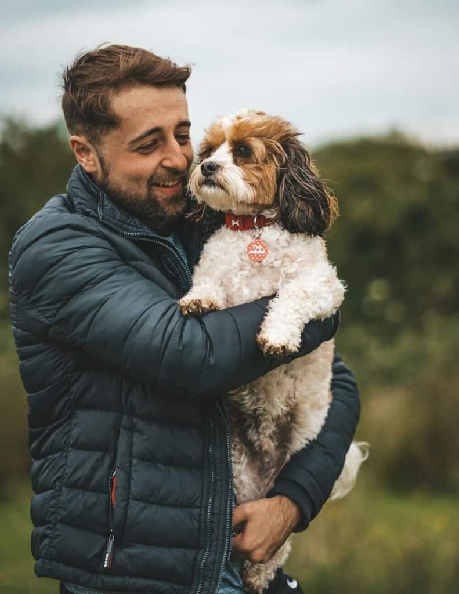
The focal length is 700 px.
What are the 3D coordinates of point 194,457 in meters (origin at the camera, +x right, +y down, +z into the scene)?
(-0.12, 0.55, 2.41)

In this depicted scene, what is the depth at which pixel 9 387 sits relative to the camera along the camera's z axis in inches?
257

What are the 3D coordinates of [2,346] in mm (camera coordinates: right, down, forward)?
(-2594, 566, 8008)

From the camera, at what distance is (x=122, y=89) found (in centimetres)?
281

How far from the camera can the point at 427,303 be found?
9828mm

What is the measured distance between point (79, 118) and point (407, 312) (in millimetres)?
7628

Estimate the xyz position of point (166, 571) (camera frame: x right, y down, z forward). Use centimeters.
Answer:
(-21, 91, 234)

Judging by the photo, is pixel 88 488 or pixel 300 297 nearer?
pixel 88 488

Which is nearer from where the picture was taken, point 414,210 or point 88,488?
point 88,488

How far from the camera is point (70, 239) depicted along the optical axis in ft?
7.80

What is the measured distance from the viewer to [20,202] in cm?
1029

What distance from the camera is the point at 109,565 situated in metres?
2.32

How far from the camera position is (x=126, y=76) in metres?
2.81

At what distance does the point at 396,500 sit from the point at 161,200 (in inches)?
181

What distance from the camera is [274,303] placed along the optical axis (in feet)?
9.02

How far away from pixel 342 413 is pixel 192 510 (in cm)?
104

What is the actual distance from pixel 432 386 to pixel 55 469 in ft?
16.4

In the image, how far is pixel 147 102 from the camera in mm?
2820

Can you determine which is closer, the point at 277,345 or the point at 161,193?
the point at 277,345

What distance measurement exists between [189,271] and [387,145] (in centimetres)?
980

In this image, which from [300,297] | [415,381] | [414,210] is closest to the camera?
[300,297]

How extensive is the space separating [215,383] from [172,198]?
0.97 metres

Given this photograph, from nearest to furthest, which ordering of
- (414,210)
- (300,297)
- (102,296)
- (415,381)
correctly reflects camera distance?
(102,296), (300,297), (415,381), (414,210)
